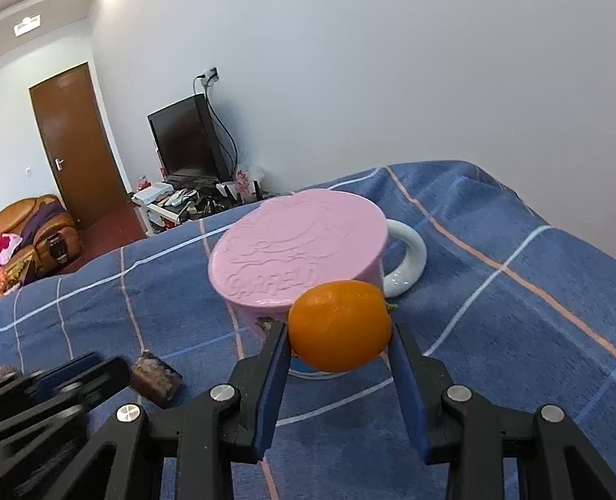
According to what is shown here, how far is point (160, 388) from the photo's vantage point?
17.9cm

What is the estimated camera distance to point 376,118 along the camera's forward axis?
89.3cm

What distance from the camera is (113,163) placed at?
3600mm

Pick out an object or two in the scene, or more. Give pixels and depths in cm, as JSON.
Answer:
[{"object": "orange", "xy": [339, 326], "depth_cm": 10.7}]

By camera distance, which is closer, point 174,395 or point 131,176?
point 174,395

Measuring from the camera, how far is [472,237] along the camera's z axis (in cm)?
19.3

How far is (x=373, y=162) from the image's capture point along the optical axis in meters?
0.986

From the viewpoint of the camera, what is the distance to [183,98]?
168.0 cm

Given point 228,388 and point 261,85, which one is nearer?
point 228,388

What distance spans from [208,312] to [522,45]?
77.9 cm

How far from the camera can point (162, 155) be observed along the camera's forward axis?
6.171 ft

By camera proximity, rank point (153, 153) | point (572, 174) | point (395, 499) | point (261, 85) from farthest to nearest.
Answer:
point (153, 153)
point (261, 85)
point (572, 174)
point (395, 499)

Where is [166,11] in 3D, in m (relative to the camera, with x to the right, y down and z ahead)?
(-0.879, -1.397, 1.380)

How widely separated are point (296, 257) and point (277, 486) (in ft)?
0.402

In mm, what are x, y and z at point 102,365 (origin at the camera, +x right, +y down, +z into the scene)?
(-109, 60, 136)

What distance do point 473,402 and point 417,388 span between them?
0.017 meters

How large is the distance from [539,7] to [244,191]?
1272 millimetres

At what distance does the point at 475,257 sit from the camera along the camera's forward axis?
0.594 ft
